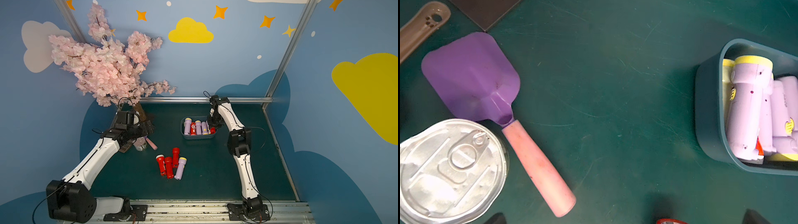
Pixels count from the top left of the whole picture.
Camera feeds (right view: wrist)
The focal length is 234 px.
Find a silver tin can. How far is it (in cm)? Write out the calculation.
Position in the image: (445, 174)
Opposite edges: (421, 132), (471, 221)
Apparent size = sqrt((471 - 421)^2 + (221 - 132)^2) = 102 px
Actual size: about 7.2 cm
Distance = focal length * actual size / apparent size = 234 * 7.2 / 102 = 16.5 cm
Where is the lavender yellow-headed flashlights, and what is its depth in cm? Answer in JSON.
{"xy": [745, 106], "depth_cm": 29.2}
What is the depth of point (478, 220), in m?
0.224
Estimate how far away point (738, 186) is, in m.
0.353
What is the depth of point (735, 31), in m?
0.416
